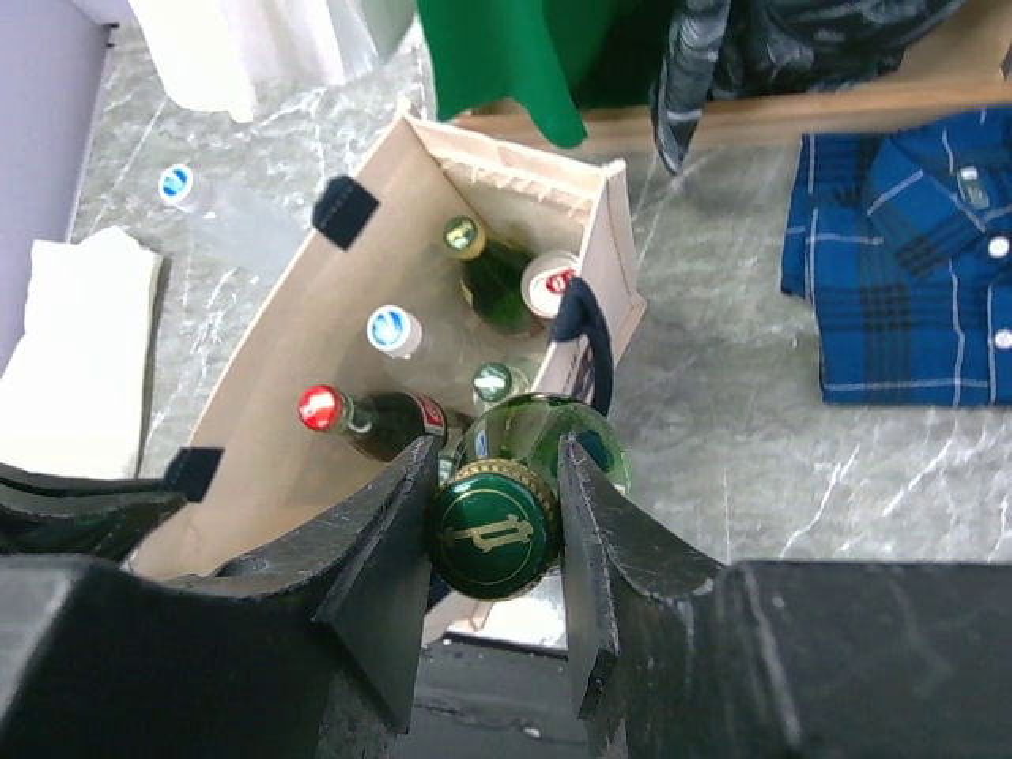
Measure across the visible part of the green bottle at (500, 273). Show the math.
Physical span ≈ 5.4 cm
Edge pixels: (462, 287), (526, 264)
Apparent span = √((526 - 462)² + (287 - 264)²) = 68 px
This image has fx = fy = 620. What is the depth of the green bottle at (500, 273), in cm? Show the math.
Depth = focal length × physical span / apparent span = 620 × 5.4 / 68 = 49.2 cm
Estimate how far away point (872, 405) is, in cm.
51.6
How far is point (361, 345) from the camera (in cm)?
45.3
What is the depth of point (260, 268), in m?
0.57
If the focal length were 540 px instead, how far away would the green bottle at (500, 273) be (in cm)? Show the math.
Depth = focal length × physical span / apparent span = 540 × 5.4 / 68 = 42.9 cm
